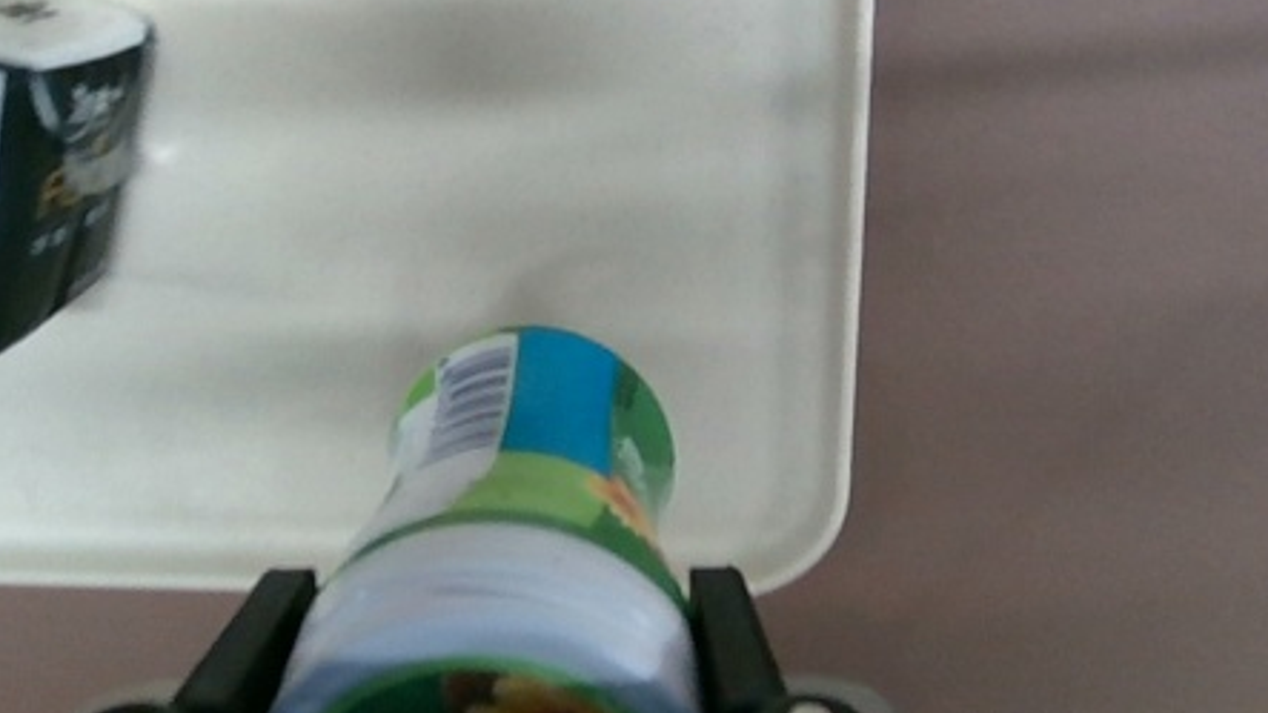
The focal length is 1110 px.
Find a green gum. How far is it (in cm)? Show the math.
Position in the image: (499, 662)
Opposite edges: (307, 621), (685, 621)
Span in the image = 685 - 307 = 378 px
Physical span ~ 4.5 cm
Depth = focal length * physical span / span in the image = 1110 * 4.5 / 378 = 13.2 cm
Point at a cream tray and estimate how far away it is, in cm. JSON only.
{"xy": [596, 55], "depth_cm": 25.8}
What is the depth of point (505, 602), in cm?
12.5
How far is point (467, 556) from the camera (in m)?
0.131
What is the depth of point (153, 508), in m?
0.314
